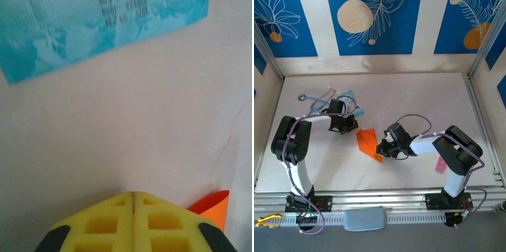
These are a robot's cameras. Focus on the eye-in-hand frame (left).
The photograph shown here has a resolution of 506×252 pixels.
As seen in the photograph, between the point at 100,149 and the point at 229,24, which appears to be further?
the point at 229,24

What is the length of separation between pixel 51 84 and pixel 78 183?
0.130 ft

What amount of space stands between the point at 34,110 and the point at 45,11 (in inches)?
1.22

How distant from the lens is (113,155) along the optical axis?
0.09 metres

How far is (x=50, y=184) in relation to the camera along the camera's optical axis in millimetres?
77

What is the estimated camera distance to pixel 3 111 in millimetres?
64

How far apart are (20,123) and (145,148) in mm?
56

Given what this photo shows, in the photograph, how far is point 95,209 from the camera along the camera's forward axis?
0.244 feet

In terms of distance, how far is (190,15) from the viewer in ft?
0.31

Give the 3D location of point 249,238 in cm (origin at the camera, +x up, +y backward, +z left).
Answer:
(-11.2, -20.2, -12.4)

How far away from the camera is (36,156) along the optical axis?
7.2cm

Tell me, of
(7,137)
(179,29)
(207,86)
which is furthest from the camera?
(207,86)

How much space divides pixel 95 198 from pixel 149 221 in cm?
2.8

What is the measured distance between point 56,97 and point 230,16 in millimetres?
111

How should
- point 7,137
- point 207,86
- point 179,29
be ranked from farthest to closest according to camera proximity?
1. point 207,86
2. point 179,29
3. point 7,137

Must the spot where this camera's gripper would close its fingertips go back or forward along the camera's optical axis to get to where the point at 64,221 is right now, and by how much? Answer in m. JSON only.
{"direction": "back", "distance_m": 0.026}

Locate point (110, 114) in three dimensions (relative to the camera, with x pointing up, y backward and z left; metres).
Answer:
(0.005, -0.086, 0.006)

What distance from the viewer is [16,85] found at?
65 millimetres

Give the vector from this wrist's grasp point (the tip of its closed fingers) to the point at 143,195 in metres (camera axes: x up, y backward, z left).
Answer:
(0.006, 0.008, -0.003)

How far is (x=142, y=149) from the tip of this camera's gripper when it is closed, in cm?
2.4

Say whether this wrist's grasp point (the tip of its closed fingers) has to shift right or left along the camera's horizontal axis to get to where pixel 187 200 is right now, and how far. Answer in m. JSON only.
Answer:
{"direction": "right", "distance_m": 0.034}

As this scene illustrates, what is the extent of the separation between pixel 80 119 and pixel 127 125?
0.02 meters

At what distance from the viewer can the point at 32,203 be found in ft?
0.24

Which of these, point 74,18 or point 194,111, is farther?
point 194,111

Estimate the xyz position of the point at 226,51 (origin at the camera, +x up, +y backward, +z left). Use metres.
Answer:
(0.045, -0.122, -0.060)

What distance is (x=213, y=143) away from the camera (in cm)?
13.3
